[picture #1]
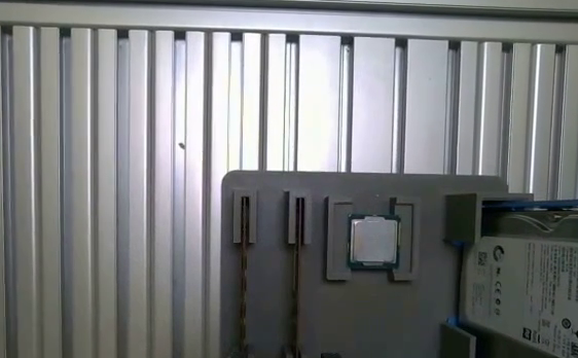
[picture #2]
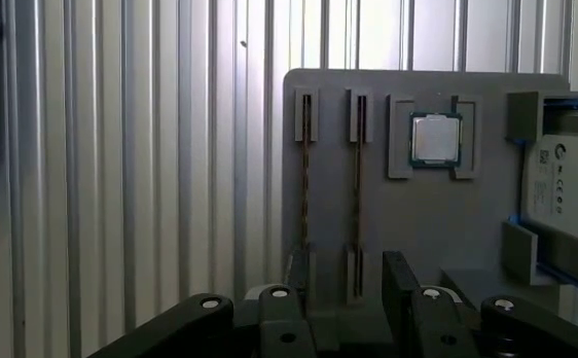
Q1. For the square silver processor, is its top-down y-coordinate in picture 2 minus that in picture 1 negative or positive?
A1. negative

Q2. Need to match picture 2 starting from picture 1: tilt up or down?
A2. down

